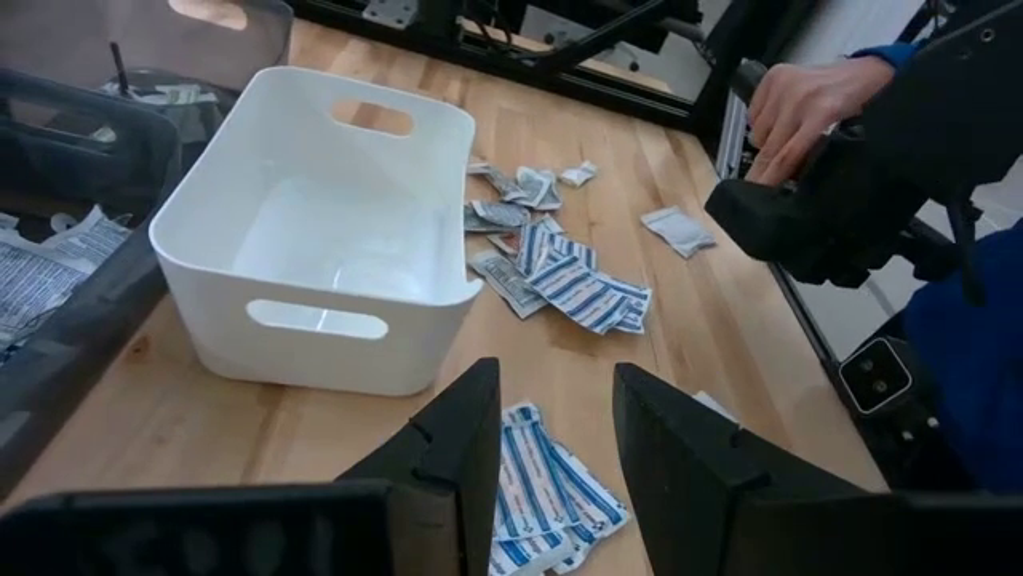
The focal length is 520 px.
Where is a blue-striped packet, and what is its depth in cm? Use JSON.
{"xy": [534, 512], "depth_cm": 24.5}
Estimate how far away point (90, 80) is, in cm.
38.3
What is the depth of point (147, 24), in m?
0.401
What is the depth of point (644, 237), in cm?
46.3
